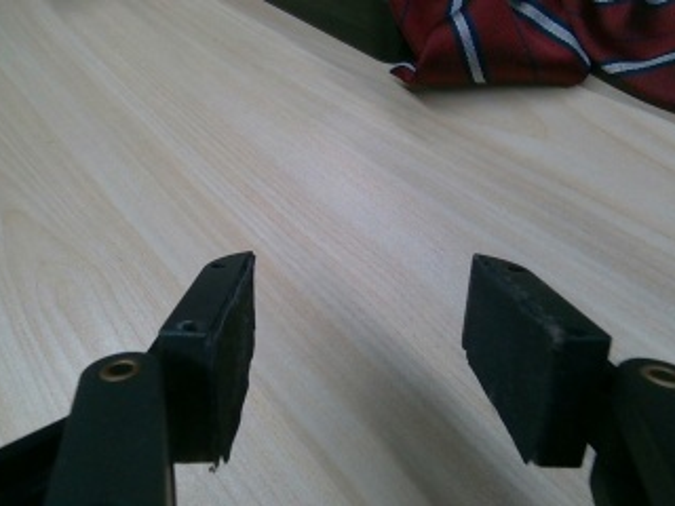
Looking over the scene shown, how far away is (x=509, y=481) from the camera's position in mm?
124

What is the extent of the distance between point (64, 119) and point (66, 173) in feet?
0.12

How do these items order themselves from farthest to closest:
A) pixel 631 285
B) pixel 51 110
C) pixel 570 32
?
pixel 51 110 → pixel 570 32 → pixel 631 285

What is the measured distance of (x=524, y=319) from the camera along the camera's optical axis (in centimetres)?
7.7

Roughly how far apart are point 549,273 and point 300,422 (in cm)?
9.1

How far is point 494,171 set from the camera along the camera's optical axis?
16.7 centimetres

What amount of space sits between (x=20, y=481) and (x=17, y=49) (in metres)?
0.27

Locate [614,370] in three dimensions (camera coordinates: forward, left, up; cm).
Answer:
(6.9, -4.1, -1.7)

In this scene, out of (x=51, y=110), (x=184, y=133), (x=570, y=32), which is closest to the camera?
(x=570, y=32)

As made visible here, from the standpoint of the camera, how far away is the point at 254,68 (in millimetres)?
210

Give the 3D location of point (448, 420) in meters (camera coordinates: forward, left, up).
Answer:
(0.132, -0.032, -0.048)

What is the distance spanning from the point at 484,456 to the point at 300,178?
0.11m

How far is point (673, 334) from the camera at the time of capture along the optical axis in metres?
0.14

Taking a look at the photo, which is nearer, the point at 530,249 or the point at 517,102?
the point at 530,249

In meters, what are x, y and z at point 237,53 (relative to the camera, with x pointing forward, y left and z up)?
(0.216, 0.048, 0.095)

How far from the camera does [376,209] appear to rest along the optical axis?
6.57 inches

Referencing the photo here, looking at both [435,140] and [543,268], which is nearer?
[543,268]

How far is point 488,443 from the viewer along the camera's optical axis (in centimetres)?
12.8

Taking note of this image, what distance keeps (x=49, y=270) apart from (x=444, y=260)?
0.15 meters

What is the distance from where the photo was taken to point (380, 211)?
0.17m

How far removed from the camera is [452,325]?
0.14m

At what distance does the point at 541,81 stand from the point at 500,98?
0.01 metres

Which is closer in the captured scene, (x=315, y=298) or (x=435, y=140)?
(x=315, y=298)
